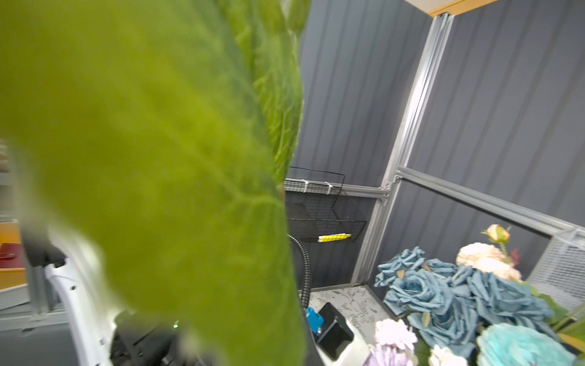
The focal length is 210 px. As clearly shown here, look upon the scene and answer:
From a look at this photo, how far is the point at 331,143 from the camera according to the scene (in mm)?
664

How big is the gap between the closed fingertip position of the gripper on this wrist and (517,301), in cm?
36.8

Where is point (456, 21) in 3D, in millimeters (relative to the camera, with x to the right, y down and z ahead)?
(539, -449, 628)

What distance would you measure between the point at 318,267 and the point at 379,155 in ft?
1.527

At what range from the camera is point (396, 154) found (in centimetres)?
75.5

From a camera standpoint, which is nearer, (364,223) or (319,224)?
(364,223)

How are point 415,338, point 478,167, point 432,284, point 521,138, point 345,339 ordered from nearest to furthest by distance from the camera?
1. point 415,338
2. point 345,339
3. point 432,284
4. point 521,138
5. point 478,167

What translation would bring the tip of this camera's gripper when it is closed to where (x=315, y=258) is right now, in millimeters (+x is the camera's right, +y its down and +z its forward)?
(130, 239, 695)

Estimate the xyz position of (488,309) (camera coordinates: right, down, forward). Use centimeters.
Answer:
(28.0, 16.6, 27.7)

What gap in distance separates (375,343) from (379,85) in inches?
28.76

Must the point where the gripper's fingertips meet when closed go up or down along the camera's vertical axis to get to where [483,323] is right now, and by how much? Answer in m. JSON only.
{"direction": "down", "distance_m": 0.131}

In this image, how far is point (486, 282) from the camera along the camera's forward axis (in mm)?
297

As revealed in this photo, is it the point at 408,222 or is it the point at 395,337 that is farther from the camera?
the point at 408,222

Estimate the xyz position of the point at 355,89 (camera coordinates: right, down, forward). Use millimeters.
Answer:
(230, -258, 637)

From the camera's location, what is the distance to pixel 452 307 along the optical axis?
29.0 centimetres

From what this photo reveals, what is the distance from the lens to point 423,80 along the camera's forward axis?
689 mm

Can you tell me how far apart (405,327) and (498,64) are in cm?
76.9

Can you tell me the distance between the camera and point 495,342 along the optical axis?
22.6 cm

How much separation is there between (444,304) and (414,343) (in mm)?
316

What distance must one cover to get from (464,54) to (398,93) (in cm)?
18.3

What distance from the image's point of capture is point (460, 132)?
59.8 centimetres

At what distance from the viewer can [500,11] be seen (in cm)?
53.5

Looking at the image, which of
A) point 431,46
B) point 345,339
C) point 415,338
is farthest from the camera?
point 431,46

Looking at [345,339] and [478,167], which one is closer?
[345,339]

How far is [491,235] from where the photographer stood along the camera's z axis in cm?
39.2

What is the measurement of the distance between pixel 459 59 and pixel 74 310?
3.375 ft

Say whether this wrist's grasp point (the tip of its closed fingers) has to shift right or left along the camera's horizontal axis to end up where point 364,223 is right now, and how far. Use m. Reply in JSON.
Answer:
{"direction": "right", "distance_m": 0.236}
